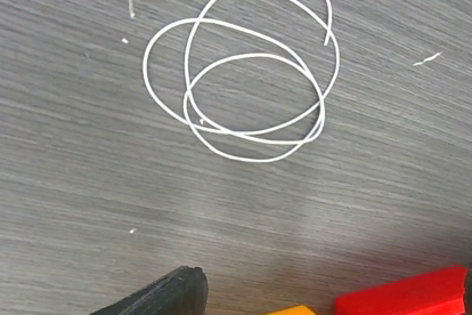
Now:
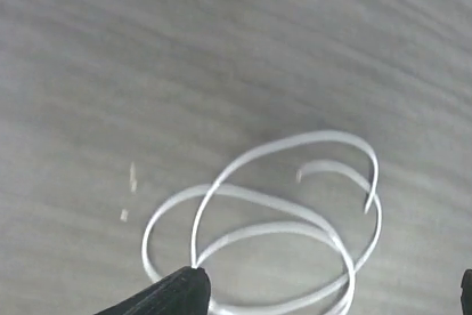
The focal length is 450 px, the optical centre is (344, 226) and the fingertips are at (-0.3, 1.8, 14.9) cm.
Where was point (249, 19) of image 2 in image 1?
out of view
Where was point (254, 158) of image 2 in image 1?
out of view
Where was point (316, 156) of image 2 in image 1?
out of view
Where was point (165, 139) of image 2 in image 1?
out of view
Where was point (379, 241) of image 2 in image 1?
[339, 73]
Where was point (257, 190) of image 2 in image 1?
[235, 23]
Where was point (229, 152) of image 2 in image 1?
out of view
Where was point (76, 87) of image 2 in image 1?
out of view
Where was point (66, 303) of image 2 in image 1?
[76, 120]
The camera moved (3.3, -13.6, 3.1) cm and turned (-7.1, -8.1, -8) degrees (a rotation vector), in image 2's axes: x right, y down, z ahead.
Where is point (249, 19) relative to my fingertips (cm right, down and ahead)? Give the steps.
Match in image 1: out of view, so can't triangulate
Depth ~ 19.3 cm
Right of the camera = (x - centre x) * depth / focal length = (249 - 344) * 19.3 / 450 = -4.1 cm
Down from the camera = (y - centre y) * depth / focal length = (19 - 226) * 19.3 / 450 = -8.9 cm
Offset = (right, down, depth) - fingertips = (-4.1, -8.9, 19.3) - (-0.3, 1.8, 14.9) = (-3.8, -10.7, 4.4) cm
Would the fingertips close on that exact spot? no
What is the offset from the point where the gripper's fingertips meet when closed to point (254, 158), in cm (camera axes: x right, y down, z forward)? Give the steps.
Match in image 1: out of view, so can't triangulate
Depth ~ 21.0 cm
Right of the camera = (x - centre x) * depth / focal length = (254 - 344) * 21.0 / 450 = -4.2 cm
Down from the camera = (y - centre y) * depth / focal length = (158 - 226) * 21.0 / 450 = -3.2 cm
Offset = (right, down, depth) - fingertips = (-4.2, -3.2, 21.0) - (-0.3, 1.8, 14.9) = (-3.9, -5.0, 6.1) cm
Would the fingertips close on that exact spot? no
